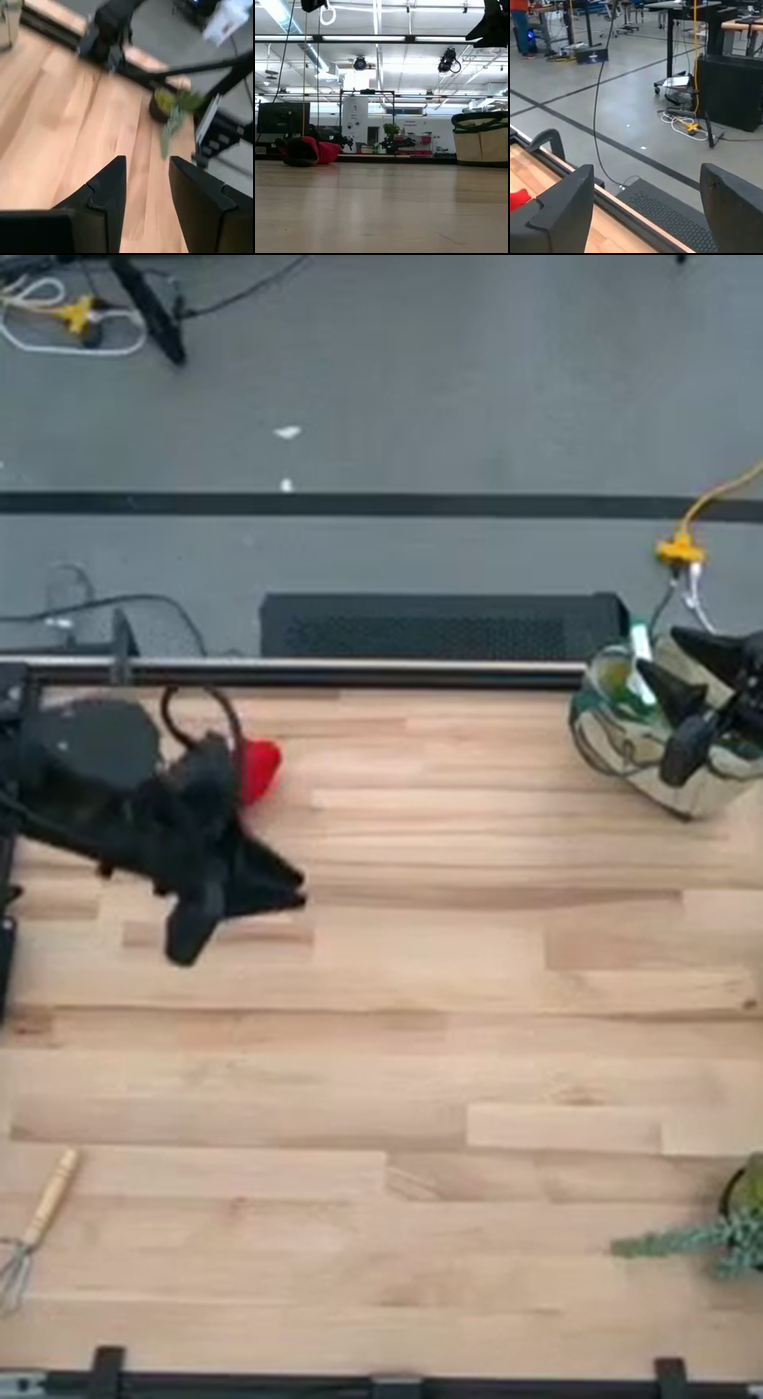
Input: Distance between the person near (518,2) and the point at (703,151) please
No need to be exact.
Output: 12 feet
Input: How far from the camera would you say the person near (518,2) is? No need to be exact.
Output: 14 feet
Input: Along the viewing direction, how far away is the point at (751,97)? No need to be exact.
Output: 8 feet
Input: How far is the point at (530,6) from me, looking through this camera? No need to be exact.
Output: 15 feet
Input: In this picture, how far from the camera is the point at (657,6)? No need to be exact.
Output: 9 feet
